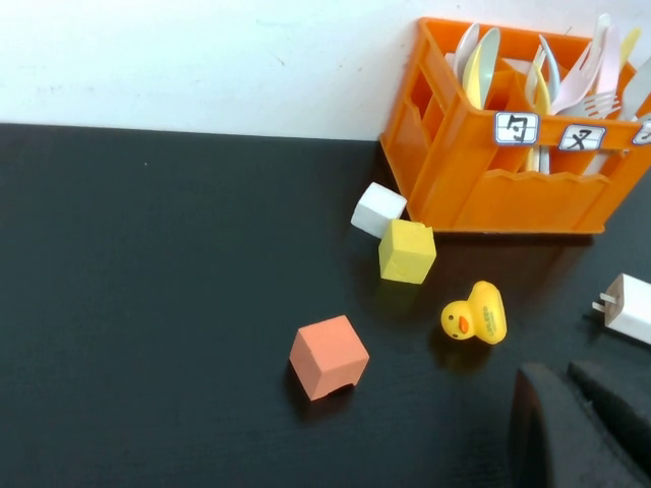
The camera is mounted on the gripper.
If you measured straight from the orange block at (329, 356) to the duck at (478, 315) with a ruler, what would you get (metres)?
About 0.138 m, straight-line.
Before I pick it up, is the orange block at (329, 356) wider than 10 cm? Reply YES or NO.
NO
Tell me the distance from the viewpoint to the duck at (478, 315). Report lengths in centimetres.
48.2 cm from the camera.
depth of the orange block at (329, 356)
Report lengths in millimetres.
Approximately 413 mm.
